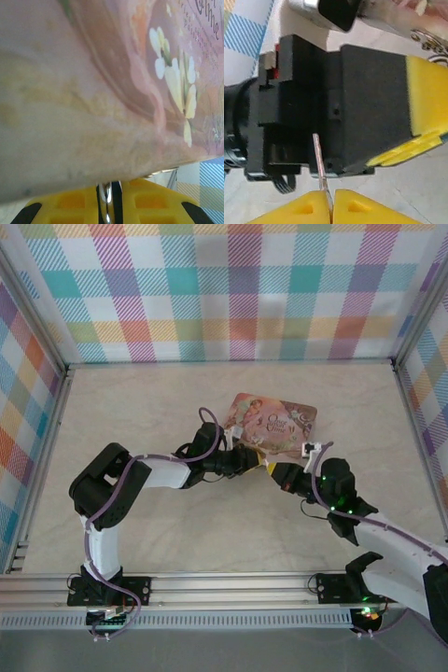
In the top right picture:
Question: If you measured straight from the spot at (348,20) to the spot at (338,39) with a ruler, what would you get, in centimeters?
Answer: 24.0cm

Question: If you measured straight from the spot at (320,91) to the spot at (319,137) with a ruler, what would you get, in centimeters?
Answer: 2.3cm

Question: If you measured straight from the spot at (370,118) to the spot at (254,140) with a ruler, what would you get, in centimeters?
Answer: 5.3cm

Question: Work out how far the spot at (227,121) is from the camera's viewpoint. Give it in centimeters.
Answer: 19.4cm

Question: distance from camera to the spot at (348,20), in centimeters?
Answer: 19.9cm

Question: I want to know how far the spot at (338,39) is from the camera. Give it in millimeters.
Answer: 436mm

